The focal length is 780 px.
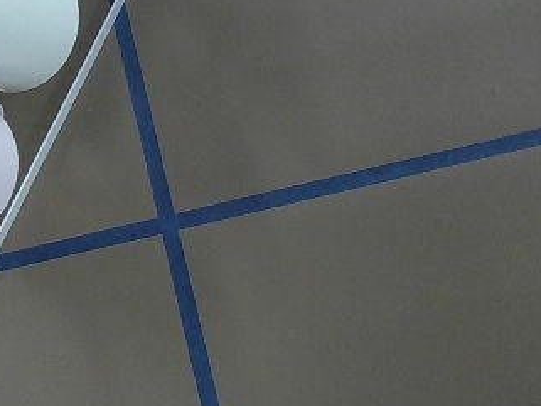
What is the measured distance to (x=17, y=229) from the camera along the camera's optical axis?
1.463 feet

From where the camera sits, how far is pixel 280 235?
45.9 cm

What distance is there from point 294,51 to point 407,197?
110 mm

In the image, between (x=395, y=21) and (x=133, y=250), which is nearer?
(x=133, y=250)

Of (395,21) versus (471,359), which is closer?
(471,359)

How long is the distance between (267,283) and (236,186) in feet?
0.20

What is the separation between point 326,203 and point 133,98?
5.12 inches

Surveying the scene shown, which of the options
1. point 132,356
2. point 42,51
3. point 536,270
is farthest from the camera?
point 536,270

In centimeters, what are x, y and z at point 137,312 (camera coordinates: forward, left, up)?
(44.4, 7.6, -6.3)

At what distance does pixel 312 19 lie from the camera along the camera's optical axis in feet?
1.59

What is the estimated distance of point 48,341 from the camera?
43.6cm

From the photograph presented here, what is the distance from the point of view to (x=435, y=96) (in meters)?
0.48

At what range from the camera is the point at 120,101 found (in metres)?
0.47

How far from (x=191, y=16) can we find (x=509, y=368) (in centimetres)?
27.4

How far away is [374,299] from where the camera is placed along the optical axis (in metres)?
0.46

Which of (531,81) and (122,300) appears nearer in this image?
(122,300)

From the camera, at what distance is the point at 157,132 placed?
464 mm

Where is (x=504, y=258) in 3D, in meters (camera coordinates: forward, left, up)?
(0.467, -0.132, -0.031)

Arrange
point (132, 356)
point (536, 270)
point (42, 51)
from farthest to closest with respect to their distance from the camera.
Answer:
point (536, 270)
point (132, 356)
point (42, 51)

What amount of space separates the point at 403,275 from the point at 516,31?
6.49 inches

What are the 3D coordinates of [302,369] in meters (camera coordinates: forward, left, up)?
(0.446, -0.017, -0.093)

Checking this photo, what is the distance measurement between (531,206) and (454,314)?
3.07 inches

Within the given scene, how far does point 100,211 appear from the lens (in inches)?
17.80
